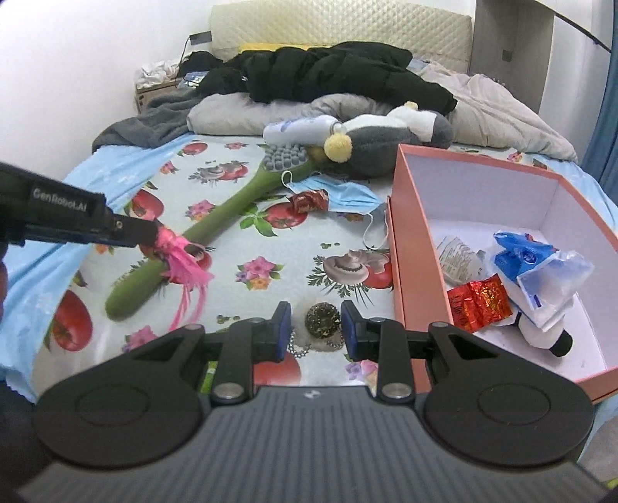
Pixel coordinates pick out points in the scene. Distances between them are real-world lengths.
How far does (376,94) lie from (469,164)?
1.220 ft

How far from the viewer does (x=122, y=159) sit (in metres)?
0.644

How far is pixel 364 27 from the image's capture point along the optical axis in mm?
1498

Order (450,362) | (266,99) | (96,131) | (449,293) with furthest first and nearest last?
(96,131), (266,99), (449,293), (450,362)

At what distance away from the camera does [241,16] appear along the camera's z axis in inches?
57.45

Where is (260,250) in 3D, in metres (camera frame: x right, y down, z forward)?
(-0.073, 0.015, 0.386)

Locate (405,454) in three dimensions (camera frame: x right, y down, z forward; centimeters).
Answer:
(1.6, 3.7, 3.7)

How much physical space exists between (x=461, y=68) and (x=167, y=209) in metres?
2.096

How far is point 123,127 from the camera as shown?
74.6 centimetres

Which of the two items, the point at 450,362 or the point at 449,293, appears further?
the point at 449,293

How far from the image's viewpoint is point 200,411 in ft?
0.155

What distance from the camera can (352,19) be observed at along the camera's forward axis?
1473 mm

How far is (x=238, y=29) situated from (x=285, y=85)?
1.359 metres

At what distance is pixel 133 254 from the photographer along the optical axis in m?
0.364

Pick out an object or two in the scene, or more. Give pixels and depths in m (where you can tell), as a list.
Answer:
- glittery gold ball keychain (323, 320)
- black jacket (328, 74): 0.674 m
- open orange box (395, 240)

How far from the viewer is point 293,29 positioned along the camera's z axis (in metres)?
1.524

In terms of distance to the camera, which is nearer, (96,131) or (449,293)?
(449,293)

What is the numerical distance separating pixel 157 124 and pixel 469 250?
36.21 inches
